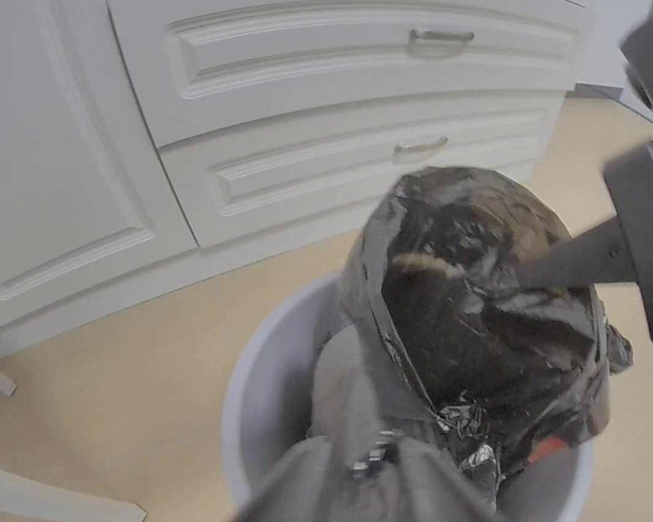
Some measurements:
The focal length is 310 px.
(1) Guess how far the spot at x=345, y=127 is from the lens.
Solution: It's roughly 0.443 m from the lens.
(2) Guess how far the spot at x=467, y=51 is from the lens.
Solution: It's roughly 0.399 m from the lens.
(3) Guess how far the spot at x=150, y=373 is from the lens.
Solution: It's roughly 0.440 m from the lens.
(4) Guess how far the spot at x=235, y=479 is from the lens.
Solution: It's roughly 0.143 m from the lens.
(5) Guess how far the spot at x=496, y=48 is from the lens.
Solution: It's roughly 0.408 m from the lens.
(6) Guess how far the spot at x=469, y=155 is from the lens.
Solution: It's roughly 0.579 m from the lens.
